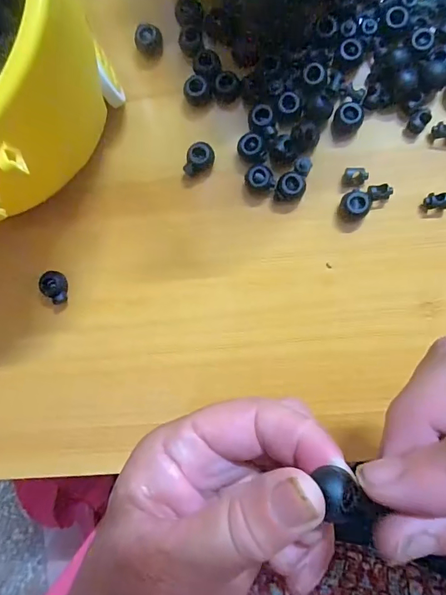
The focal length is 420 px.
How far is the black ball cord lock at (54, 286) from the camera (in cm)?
25.0
